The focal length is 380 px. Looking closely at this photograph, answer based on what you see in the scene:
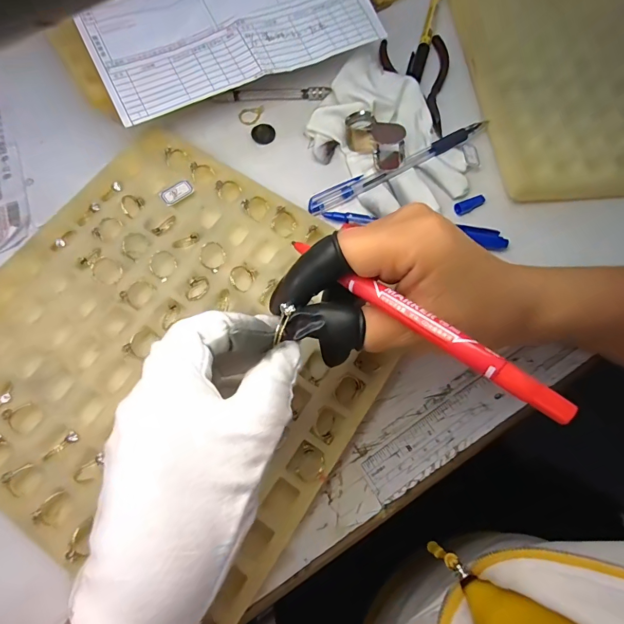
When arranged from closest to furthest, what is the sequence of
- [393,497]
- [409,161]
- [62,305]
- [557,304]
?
[557,304], [393,497], [62,305], [409,161]

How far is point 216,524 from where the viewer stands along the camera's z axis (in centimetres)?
12.9

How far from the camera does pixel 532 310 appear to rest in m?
0.178

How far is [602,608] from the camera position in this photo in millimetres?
160

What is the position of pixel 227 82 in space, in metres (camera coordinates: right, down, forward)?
(-0.060, -0.162, 0.270)

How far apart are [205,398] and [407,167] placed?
24.9 cm

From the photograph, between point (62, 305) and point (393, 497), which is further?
point (62, 305)

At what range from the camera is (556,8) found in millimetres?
337

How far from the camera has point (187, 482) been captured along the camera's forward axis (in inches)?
5.04

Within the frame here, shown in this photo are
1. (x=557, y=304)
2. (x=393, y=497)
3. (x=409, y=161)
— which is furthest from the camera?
(x=409, y=161)

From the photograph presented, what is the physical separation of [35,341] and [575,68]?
0.467 m

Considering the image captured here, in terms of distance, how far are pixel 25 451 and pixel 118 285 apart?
4.42 inches

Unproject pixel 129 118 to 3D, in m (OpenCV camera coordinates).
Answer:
(-0.123, -0.130, 0.257)

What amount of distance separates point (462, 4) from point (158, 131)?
1.007 ft

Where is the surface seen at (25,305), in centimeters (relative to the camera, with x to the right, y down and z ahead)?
(-19.5, -0.5, 26.1)

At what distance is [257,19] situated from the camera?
282 mm

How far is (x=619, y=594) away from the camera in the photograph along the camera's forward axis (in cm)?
16.3

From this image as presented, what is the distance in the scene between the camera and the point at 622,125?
306mm

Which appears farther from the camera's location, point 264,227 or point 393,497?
point 264,227

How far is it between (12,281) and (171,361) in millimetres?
195

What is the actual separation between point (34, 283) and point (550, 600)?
1.146 ft

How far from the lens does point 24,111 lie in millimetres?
326

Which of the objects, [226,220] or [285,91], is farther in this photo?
[285,91]
